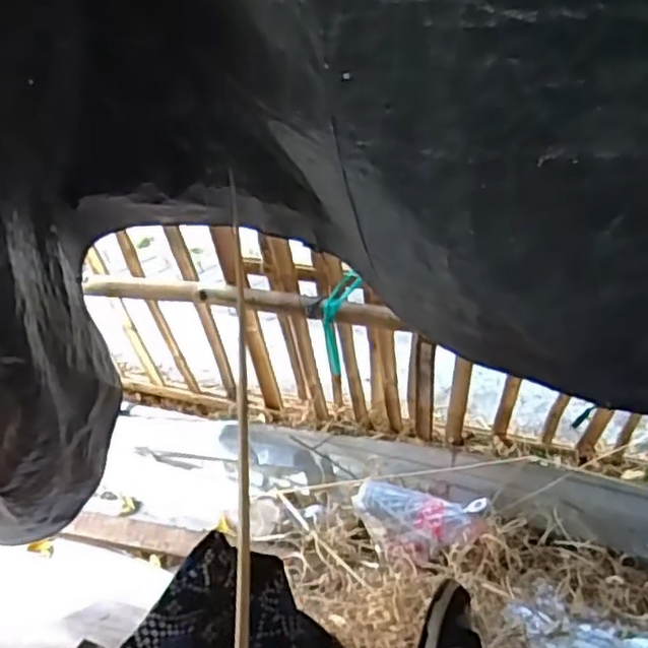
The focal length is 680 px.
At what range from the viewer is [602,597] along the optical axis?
111.1 centimetres

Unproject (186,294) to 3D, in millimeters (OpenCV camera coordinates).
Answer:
(-245, -53, 1209)

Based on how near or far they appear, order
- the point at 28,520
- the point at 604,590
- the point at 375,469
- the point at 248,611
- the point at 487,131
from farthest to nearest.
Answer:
1. the point at 375,469
2. the point at 604,590
3. the point at 28,520
4. the point at 487,131
5. the point at 248,611

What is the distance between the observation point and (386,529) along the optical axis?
1.189 m

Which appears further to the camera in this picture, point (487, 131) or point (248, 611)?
point (487, 131)

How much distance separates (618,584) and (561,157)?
2.700 feet

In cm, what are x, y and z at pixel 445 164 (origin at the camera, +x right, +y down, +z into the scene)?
(11.4, -15.0, 63.5)

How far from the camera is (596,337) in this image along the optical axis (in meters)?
0.754

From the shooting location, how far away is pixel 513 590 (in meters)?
1.104

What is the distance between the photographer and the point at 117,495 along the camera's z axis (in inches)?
54.58

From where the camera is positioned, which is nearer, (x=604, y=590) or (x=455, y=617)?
(x=455, y=617)

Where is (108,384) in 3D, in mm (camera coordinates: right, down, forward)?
(-328, 92, 1030)

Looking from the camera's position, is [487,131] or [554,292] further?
[554,292]

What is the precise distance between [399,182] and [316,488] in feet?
2.560

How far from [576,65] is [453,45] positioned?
0.321 feet

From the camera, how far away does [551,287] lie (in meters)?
0.718

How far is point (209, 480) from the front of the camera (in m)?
1.353

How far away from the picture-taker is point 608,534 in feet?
3.760

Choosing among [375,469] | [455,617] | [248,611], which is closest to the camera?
[248,611]

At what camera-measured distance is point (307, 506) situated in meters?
1.281

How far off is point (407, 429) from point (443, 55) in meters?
0.961

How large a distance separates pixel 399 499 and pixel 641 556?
1.351 ft

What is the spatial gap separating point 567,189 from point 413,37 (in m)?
0.204
